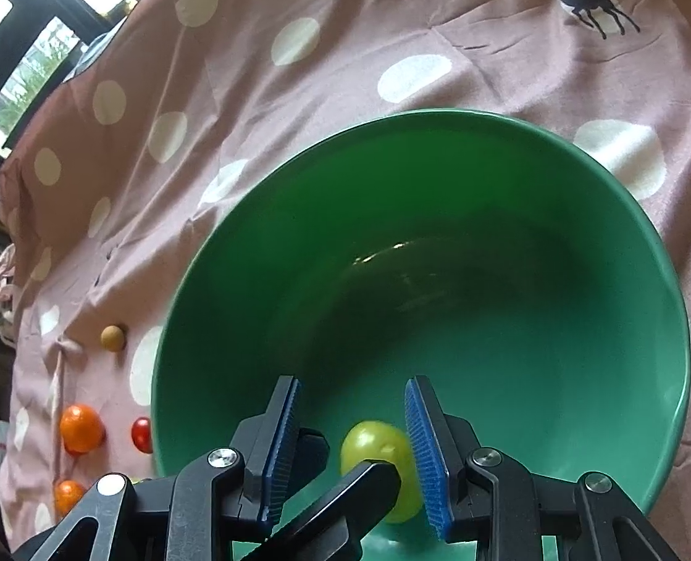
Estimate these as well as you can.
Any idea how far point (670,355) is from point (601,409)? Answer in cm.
Estimated: 5.6 cm.
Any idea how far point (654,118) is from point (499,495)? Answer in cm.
Estimated: 25.9 cm.
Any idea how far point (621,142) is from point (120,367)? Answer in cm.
Estimated: 44.6 cm.
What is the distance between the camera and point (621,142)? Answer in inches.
About 7.0 in.
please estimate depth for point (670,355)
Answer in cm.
Somewhere near 7.3 cm.
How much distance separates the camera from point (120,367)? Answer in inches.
It's roughly 12.5 in from the lens.
